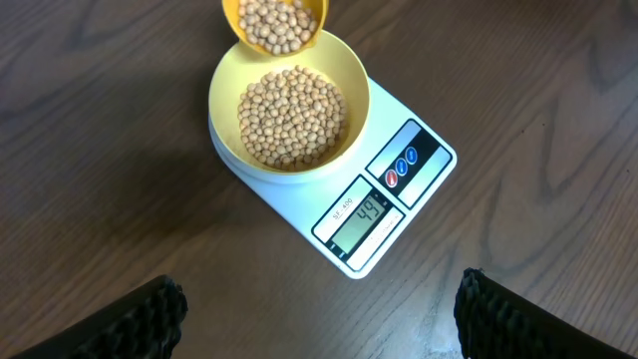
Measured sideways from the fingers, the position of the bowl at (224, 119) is 7.5cm left.
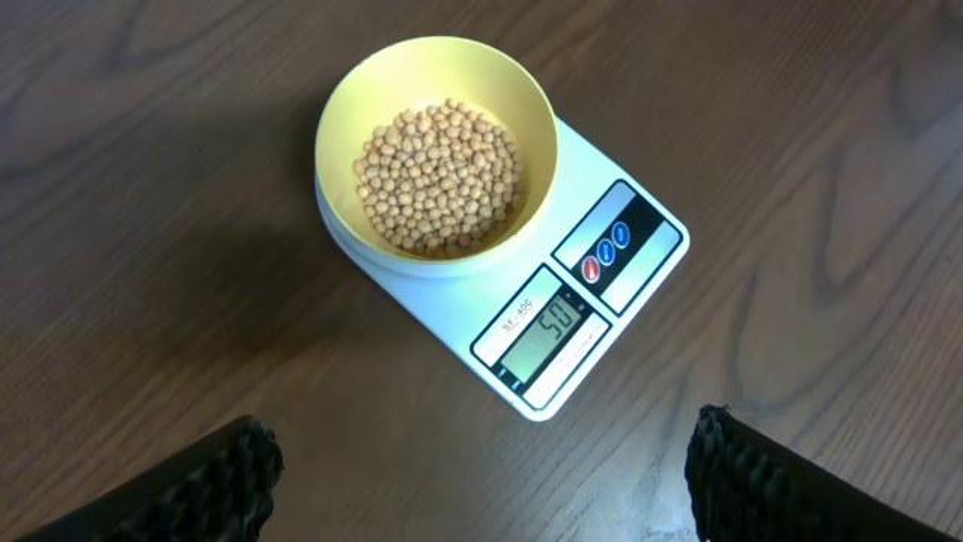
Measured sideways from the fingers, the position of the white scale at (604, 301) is 7.0cm right.
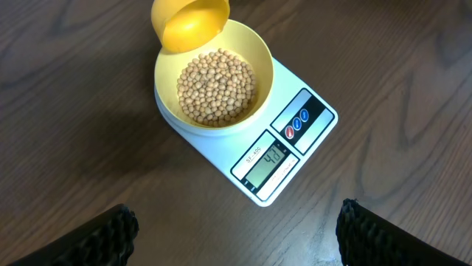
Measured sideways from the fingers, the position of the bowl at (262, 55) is 2.8cm right.
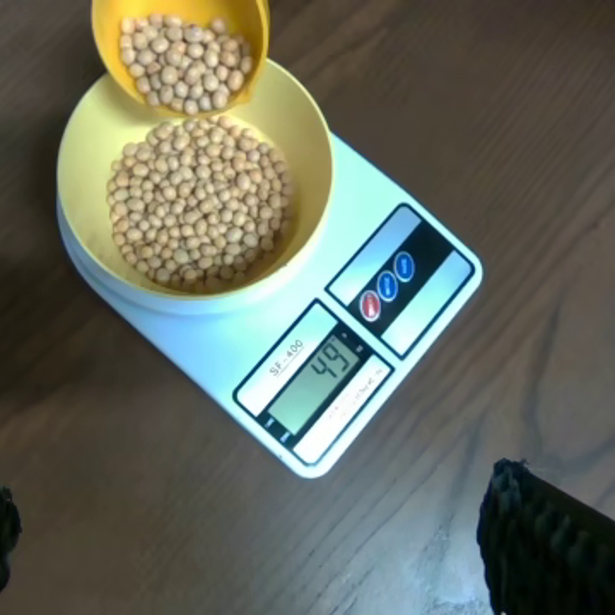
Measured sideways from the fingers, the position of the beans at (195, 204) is 2.7cm left.
